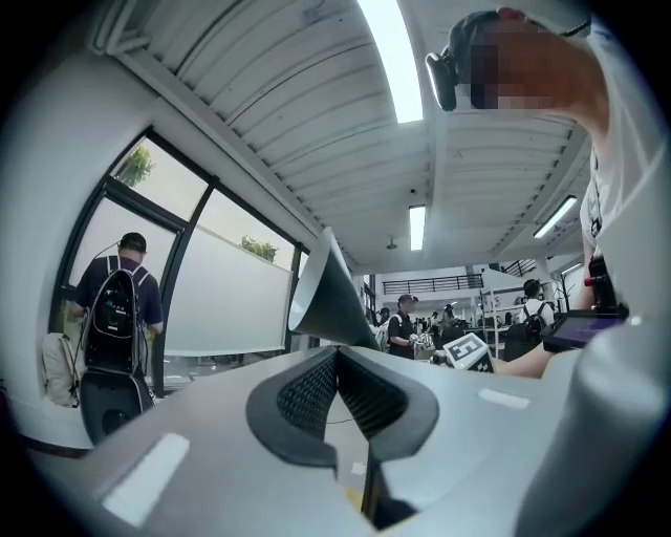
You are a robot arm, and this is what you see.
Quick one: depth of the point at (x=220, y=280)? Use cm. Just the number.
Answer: 149.4
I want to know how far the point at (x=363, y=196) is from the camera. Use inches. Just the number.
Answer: 81.9
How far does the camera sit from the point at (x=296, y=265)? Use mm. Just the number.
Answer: 2649
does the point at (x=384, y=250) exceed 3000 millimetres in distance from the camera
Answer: yep
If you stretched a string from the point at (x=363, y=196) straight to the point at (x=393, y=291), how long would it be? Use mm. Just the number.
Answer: 4023
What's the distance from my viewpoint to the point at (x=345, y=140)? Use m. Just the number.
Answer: 1.327
